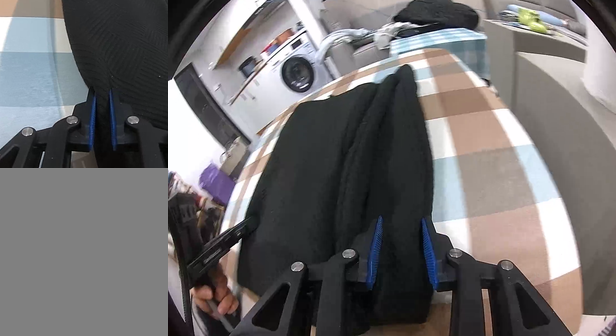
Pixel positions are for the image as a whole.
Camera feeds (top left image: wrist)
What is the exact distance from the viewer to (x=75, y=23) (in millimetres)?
162

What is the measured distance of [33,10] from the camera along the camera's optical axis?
212 millimetres

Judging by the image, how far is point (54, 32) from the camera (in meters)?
0.20

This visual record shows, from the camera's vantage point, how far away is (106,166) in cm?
10.1

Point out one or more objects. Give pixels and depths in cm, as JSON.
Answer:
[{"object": "black knit garment", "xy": [130, 38], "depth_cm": 17.0}]

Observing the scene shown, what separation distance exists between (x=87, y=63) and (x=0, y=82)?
3.88 inches

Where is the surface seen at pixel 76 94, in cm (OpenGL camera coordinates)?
(-0.8, -1.1, -16.3)

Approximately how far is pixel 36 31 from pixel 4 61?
65mm

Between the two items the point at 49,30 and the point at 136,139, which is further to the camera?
the point at 49,30

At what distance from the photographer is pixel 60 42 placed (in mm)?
192

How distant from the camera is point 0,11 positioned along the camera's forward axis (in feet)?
0.64

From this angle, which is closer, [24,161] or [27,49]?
[24,161]

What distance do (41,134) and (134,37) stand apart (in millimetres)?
157

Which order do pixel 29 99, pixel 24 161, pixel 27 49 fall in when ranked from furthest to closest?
pixel 27 49 > pixel 29 99 > pixel 24 161

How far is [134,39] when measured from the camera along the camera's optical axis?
17.2 centimetres

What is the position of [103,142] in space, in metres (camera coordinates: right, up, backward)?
(0.014, -0.045, -0.104)

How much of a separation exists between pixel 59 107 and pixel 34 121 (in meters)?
0.03

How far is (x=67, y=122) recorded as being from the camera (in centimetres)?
7.8
